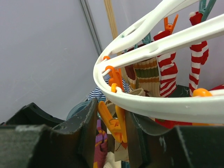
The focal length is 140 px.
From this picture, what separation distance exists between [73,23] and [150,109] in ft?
2.226

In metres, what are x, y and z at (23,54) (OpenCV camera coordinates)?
(-0.348, -0.121, 0.523)

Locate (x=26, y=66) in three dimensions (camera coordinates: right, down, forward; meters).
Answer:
(-0.347, -0.078, 0.539)

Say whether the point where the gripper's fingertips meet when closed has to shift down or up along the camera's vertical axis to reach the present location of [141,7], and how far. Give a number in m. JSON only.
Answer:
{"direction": "up", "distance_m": 0.323}

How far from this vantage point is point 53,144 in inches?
1.31

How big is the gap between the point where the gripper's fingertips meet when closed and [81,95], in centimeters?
67.4

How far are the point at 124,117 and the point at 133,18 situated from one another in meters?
0.577

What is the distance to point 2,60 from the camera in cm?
47.9

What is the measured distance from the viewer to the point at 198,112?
7.6cm

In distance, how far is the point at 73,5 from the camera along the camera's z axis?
63.3cm

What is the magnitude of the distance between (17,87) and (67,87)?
0.740 ft

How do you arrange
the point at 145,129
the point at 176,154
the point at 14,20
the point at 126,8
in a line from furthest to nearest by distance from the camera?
the point at 126,8, the point at 14,20, the point at 145,129, the point at 176,154

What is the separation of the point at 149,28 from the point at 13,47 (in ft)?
1.683

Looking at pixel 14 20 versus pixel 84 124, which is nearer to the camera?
pixel 84 124

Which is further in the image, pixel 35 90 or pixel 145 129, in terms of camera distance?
pixel 35 90

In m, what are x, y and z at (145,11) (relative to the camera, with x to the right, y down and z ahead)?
(0.126, -0.288, 0.530)

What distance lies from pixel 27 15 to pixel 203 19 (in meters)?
0.570

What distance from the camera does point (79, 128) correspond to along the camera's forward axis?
0.074 metres

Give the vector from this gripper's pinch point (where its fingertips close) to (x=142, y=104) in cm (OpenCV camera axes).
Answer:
(2.2, -0.6, -5.6)

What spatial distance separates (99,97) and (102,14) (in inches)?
15.83

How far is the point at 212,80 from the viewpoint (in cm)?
55.4

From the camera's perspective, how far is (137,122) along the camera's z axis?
8.5 cm

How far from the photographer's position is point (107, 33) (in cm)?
72.2

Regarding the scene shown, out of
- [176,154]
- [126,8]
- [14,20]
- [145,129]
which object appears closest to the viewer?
[176,154]

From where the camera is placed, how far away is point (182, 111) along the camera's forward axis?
0.080m

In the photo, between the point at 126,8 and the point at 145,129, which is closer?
the point at 145,129

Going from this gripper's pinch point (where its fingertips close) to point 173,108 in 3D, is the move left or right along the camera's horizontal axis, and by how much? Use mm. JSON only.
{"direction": "right", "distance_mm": 38}
